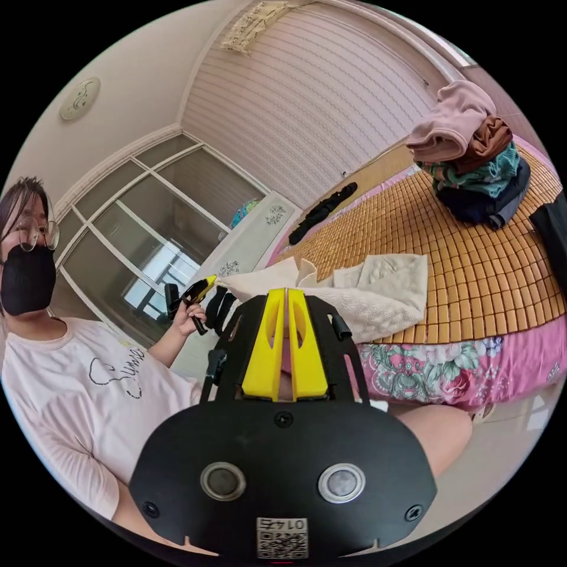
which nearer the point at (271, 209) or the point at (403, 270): The point at (403, 270).
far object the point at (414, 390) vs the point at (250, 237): The point at (250, 237).
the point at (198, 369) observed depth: 45 inches.
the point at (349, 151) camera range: 43 inches.
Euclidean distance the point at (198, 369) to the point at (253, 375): 56 inches.
